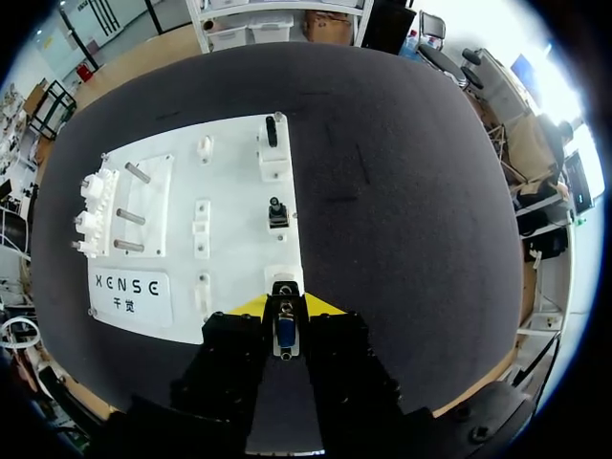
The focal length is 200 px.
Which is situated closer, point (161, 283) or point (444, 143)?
point (161, 283)

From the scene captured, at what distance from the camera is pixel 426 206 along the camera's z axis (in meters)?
0.21

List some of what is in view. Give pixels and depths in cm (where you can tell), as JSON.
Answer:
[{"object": "small connector", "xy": [284, 330], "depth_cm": 8.8}, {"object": "white socket block", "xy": [284, 274]}]

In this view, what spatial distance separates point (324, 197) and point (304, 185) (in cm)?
2.5

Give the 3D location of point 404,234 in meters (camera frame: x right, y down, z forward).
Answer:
(0.123, 0.012, 0.202)

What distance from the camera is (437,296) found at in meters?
0.19

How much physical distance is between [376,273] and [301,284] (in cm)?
7.8

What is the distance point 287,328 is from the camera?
0.09 meters

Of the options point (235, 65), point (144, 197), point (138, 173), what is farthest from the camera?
point (235, 65)

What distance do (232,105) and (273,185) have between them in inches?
5.50

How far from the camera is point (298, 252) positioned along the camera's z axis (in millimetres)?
186

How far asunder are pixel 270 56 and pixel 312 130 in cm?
19.1

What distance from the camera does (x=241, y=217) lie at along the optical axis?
0.626 ft

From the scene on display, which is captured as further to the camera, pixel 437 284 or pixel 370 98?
pixel 370 98

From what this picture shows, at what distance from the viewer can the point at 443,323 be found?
0.18 meters

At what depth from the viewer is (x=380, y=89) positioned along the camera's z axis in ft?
0.83

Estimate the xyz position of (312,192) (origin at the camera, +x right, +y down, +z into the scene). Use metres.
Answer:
(0.018, -0.032, 0.207)

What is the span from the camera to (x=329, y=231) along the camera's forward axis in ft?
0.66
